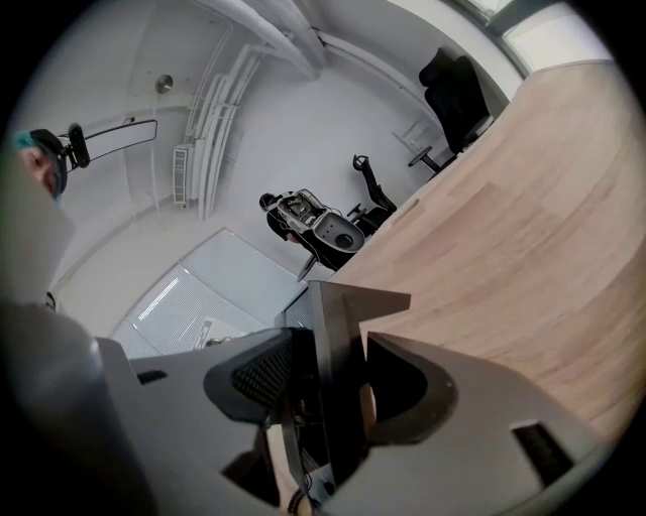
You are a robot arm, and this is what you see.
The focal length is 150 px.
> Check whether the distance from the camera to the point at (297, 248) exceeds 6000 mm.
nope
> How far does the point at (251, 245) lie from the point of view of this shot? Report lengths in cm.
~266.8 cm
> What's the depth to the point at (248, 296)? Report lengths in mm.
~2142 mm
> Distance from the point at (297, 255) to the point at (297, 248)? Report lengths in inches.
~5.7 in
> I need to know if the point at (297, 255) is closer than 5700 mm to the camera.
yep
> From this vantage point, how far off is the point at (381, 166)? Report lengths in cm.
~163.3 cm
